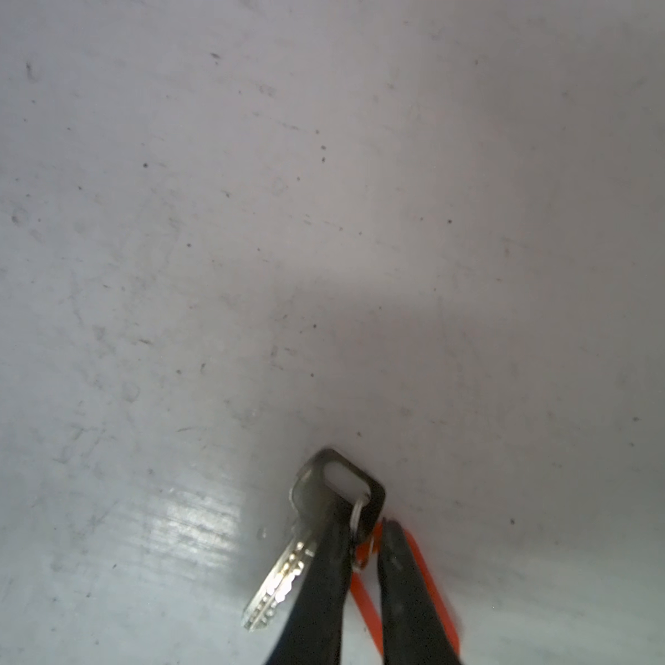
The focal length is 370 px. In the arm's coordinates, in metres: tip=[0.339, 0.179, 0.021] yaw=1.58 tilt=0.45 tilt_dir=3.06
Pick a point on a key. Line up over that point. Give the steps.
Key: pixel (318, 504)
Where the gripper would land: (358, 517)
Gap right in the image ~ -0.011 m
Gap up in the image ~ 0.004 m
Image right, in the arm's axes = (cos(yaw), sin(yaw)) = (cos(1.58), sin(1.58)) = (-0.009, 1.000)
Image up, in the arm's axes = (-sin(yaw), cos(yaw)) = (-1.000, -0.009)
Move = gap right * image right + gap up * image up = -0.011 * (-0.009, 1.000) + 0.004 * (-1.000, -0.009) = (-0.004, -0.011) m
New position = tip + move = (0.339, 0.179) + (-0.004, -0.011) = (0.335, 0.168) m
Distance to move = sqrt((-0.004)**2 + (-0.011)**2) = 0.012 m
Lined up already (within 0.02 m)? 0.012 < 0.02, so yes
